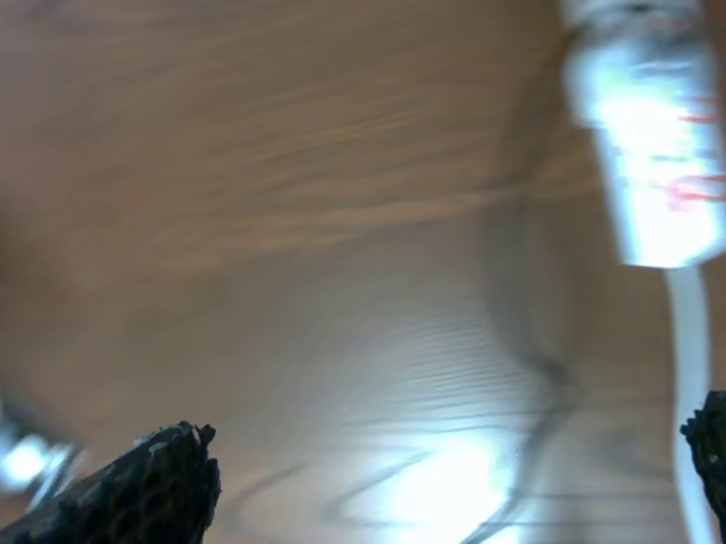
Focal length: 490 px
- Side offset from my fingertips to the socket near (657, 151), in mm? Use signs: + is left.
= -151
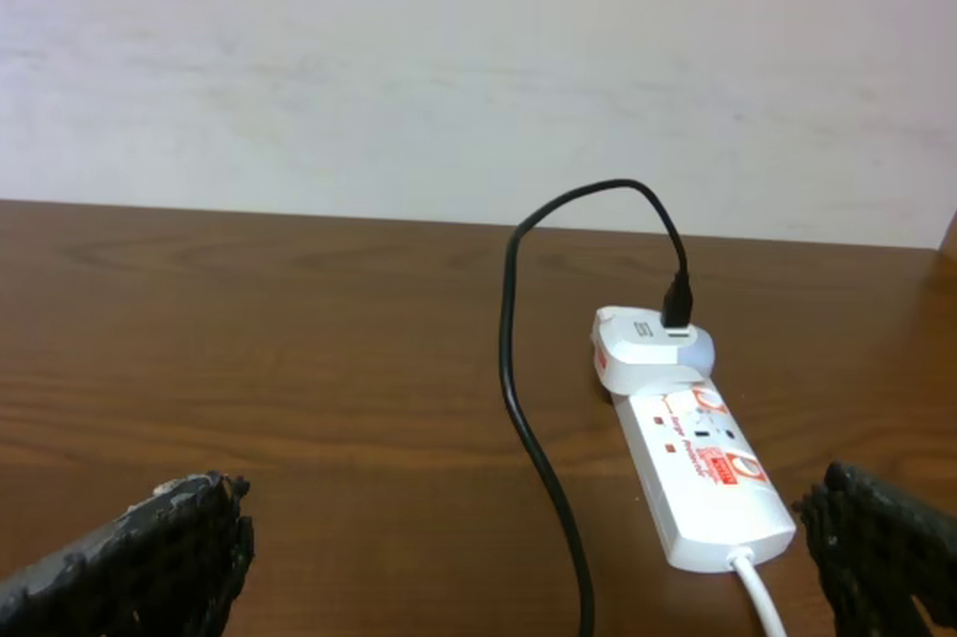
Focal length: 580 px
- Side offset from my fingertips to the socket near (703, 469), in mm? Count left as positive.
= -98
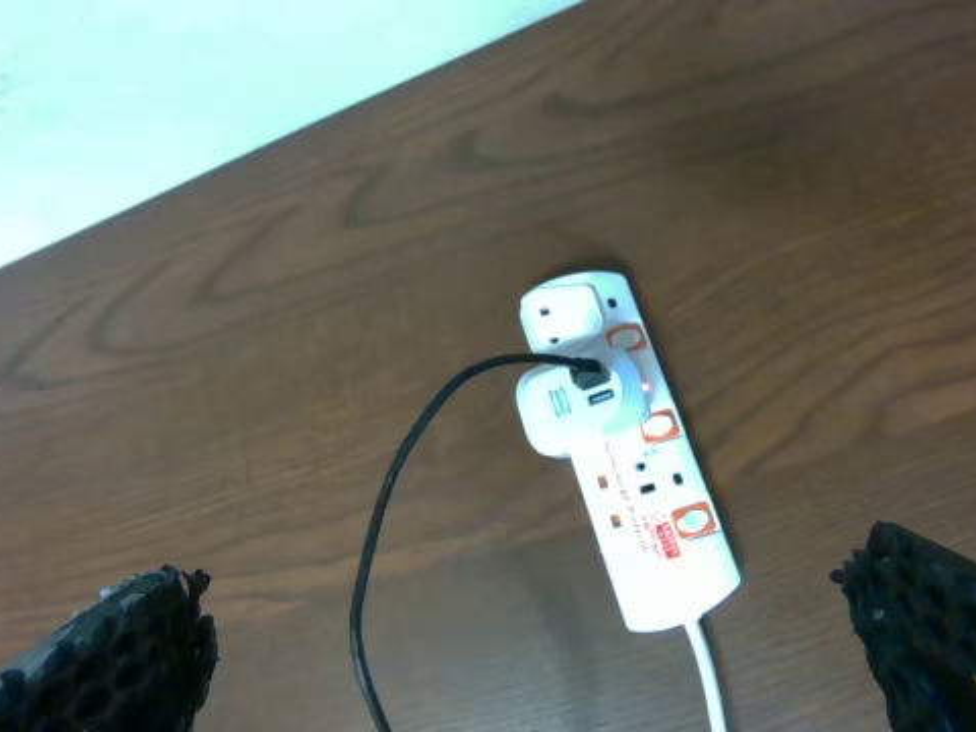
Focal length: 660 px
- Side offset from my fingertips to the strip near (639, 478), in mm? Positive means left.
= -75
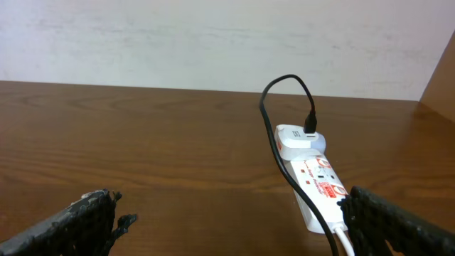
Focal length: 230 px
- Side offset from my fingertips to the socket near (320, 184), in mm? Use signs: + is left.
= -123
